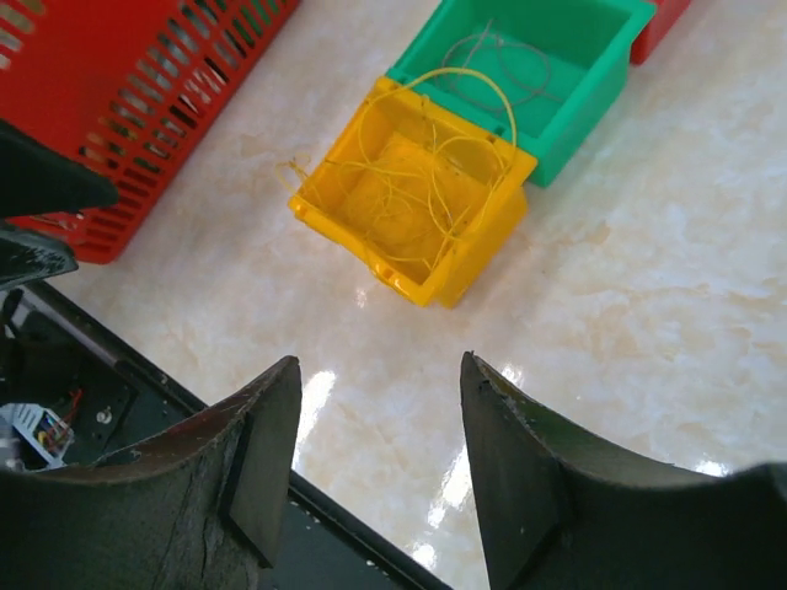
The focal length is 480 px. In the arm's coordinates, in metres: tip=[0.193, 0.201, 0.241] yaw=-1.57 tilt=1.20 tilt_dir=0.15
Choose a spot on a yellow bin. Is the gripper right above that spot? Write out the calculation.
Yellow bin: pixel (419, 197)
Where the gripper would land: (494, 411)
Offset right in the picture ≈ -0.052 m
Offset up in the picture ≈ 0.180 m
Picture right, in the arm's axes = (cos(yaw), sin(yaw)) = (cos(-1.57), sin(-1.57)) = (0.001, -1.000)
Picture up, in the arm's axes = (-sin(yaw), cos(yaw)) = (1.000, 0.001)
Move = offset right · picture right + offset up · picture up = -0.052 · (0.001, -1.000) + 0.180 · (1.000, 0.001) = (0.180, 0.052) m
Target = tip + move = (0.193, 0.201) + (0.180, 0.052) = (0.373, 0.253) m
Distance to move = √(0.180² + 0.052²) = 0.187 m
Lined up (within 0.02 m)? 0.187 ≥ 0.02, so no
